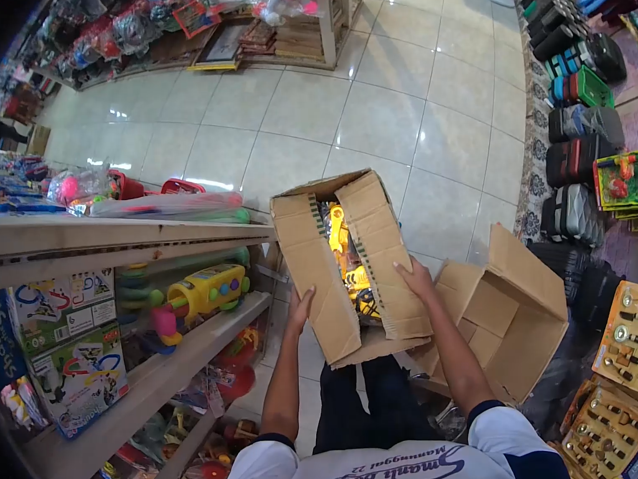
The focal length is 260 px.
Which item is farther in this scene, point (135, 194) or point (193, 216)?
point (135, 194)

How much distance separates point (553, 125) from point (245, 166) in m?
1.81

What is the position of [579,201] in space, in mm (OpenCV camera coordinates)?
(1159, -186, 691)

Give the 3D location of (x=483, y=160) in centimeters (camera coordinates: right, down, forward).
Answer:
(86.6, -43.4, 112.8)

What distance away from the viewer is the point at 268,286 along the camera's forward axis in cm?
118.4

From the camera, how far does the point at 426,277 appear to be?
0.59 m

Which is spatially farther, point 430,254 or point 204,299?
point 430,254

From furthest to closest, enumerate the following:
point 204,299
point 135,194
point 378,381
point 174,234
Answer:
1. point 135,194
2. point 378,381
3. point 204,299
4. point 174,234

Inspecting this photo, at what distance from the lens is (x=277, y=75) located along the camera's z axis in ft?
4.04

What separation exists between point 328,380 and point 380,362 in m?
0.19

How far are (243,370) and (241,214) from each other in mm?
604

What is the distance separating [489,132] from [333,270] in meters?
1.22

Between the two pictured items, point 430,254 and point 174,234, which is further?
point 430,254

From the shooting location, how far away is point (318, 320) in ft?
2.06

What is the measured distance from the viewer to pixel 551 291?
1.903 ft

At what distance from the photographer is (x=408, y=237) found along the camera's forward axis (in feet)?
3.87

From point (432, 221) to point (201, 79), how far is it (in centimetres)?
162.7

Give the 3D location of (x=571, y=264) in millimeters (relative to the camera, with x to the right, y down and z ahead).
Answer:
(972, 90, 629)

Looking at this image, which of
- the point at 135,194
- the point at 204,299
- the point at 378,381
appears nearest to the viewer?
the point at 204,299

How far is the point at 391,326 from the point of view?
0.66 meters

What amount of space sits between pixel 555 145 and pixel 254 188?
1670 millimetres

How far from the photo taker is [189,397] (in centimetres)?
66.0

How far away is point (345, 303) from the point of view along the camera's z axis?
0.68 metres
